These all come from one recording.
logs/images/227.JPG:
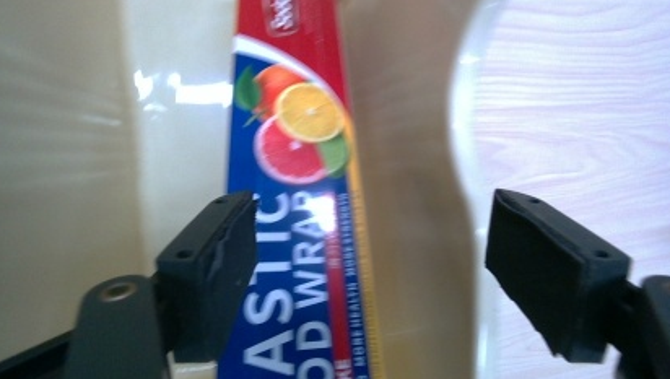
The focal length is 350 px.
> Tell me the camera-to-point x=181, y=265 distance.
around 6.6 centimetres
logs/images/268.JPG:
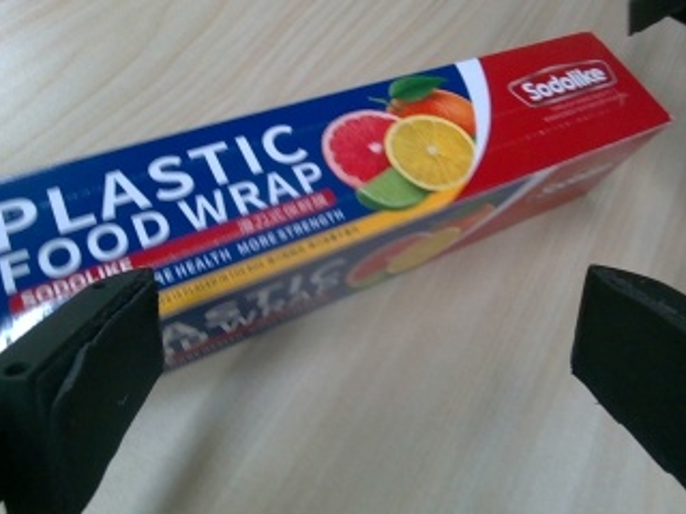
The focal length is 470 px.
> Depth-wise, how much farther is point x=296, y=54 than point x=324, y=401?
around 6.5 centimetres
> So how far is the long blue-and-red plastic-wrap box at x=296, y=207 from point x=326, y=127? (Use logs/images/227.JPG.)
around 3.9 centimetres
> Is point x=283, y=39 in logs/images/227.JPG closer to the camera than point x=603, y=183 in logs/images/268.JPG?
yep
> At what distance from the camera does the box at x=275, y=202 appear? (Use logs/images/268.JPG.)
around 13.2 centimetres
